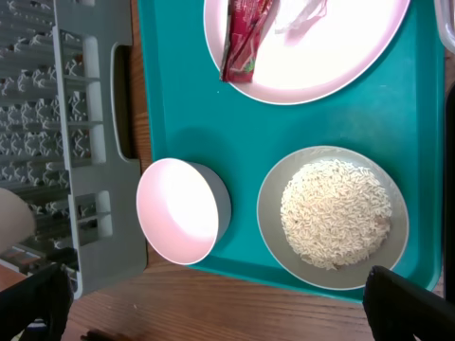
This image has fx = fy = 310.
offset from gripper axis to the round plate at x=312, y=58:
right 86 mm; up 47 mm
the pale grey-green bowl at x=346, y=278 along-axis distance ahead of gripper:
129 mm
fingertip plane to the round plate at x=312, y=58:
224 mm
